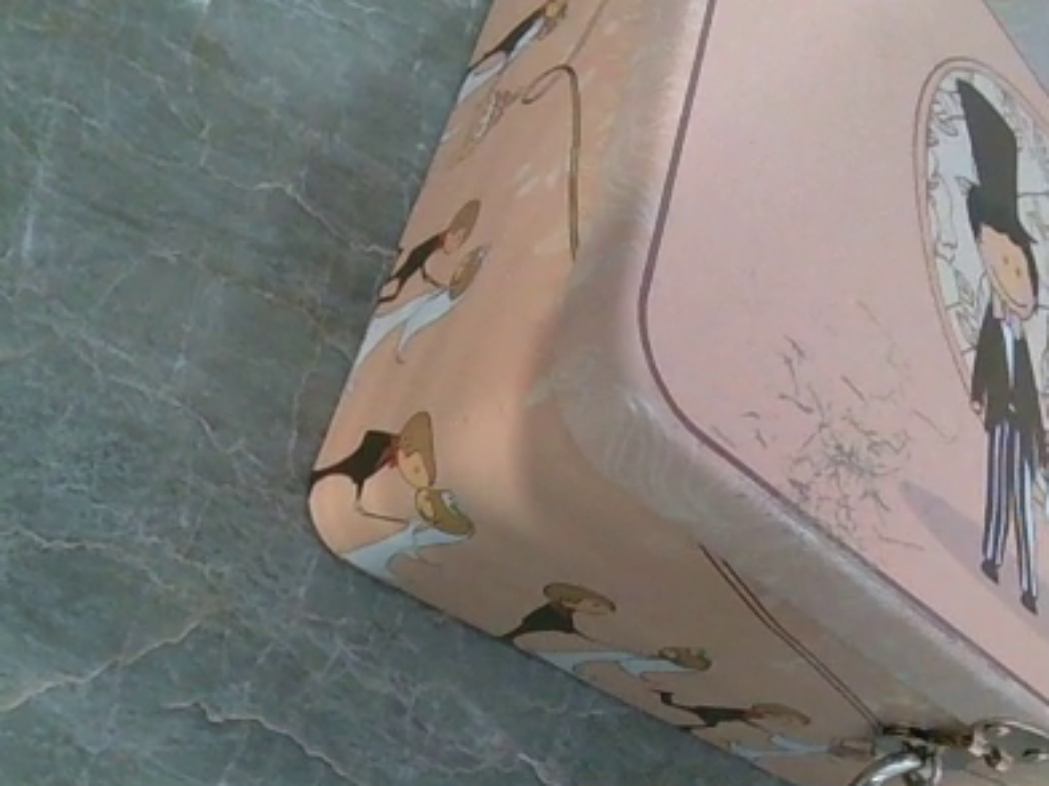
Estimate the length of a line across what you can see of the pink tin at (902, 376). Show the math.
Actual size ≈ 18.5 cm
Edge pixels: (729, 749), (1038, 85)
Apparent size = √((1038 - 729)² + (749 - 85)²) = 732 px
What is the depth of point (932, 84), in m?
0.22
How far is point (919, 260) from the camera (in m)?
0.20
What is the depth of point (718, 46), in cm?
16.4
